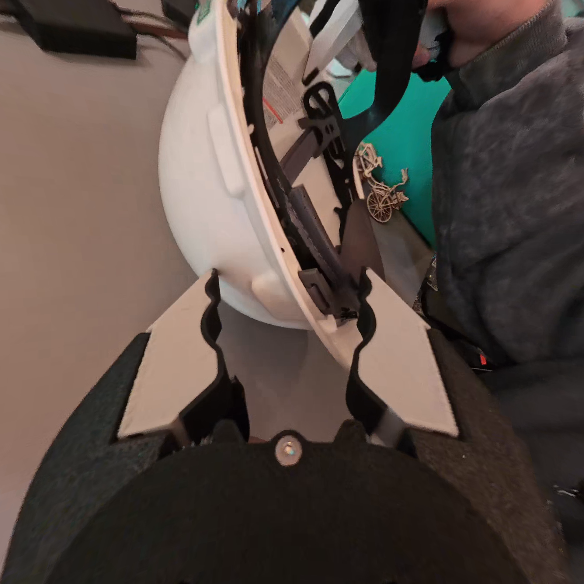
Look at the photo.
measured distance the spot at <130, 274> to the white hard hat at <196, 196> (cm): 13.9
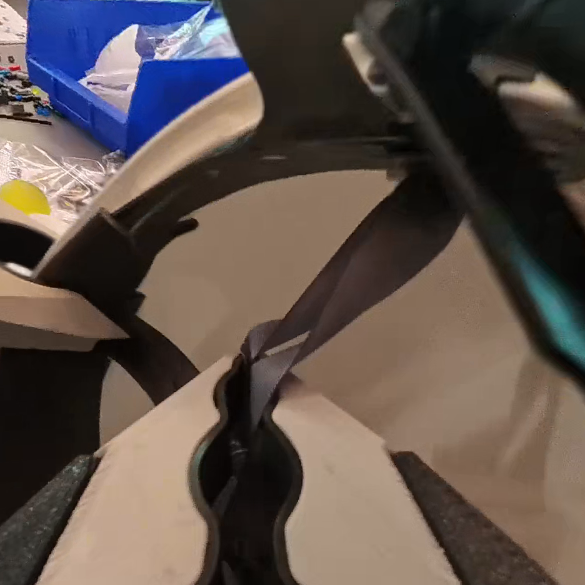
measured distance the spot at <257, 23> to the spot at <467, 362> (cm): 12.9
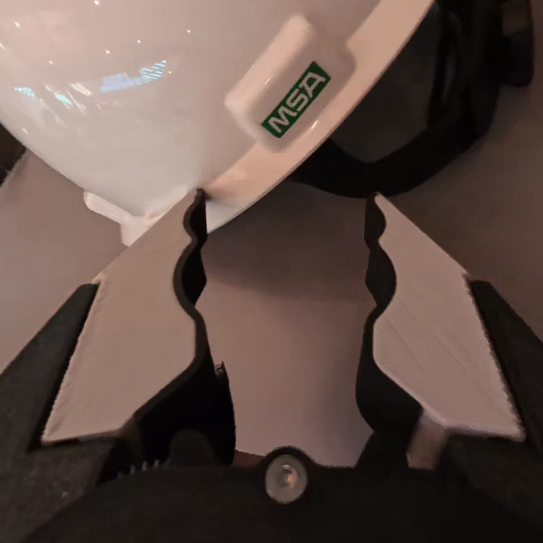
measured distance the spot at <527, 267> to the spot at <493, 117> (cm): 7.6
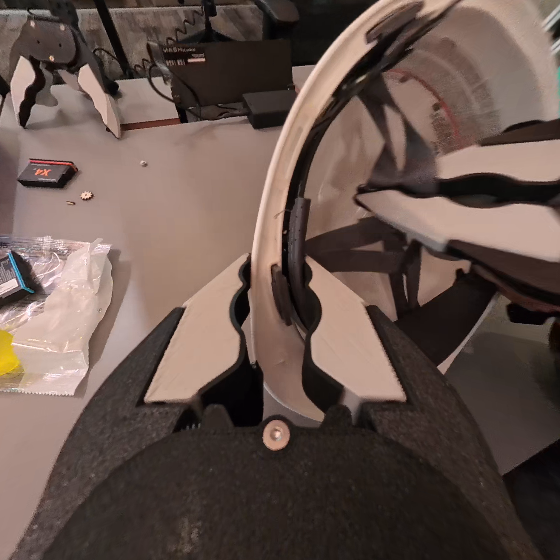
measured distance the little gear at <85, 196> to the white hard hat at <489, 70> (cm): 42.3
